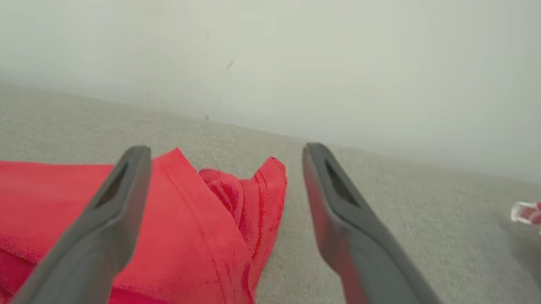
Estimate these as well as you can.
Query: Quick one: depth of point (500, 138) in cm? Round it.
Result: about 48 cm
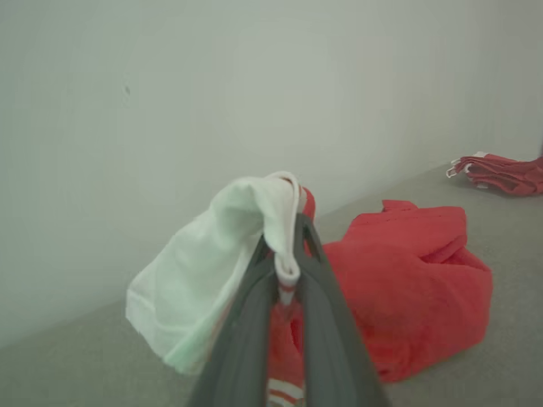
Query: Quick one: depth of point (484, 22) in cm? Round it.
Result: about 71 cm
